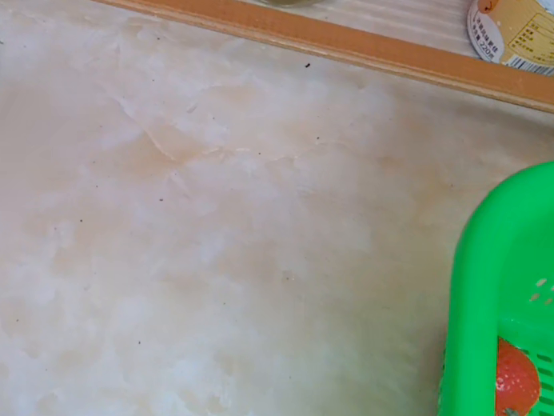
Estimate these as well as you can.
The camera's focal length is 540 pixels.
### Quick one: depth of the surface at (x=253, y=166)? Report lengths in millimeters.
311 millimeters.

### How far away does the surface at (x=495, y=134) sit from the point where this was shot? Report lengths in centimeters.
35.3 centimeters.

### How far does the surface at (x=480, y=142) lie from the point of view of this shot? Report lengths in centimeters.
34.8 centimeters.

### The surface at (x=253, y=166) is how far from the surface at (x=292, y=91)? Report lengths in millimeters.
57 millimeters.

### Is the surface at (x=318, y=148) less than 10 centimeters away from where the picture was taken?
No.

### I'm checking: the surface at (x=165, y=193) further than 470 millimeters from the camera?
No.

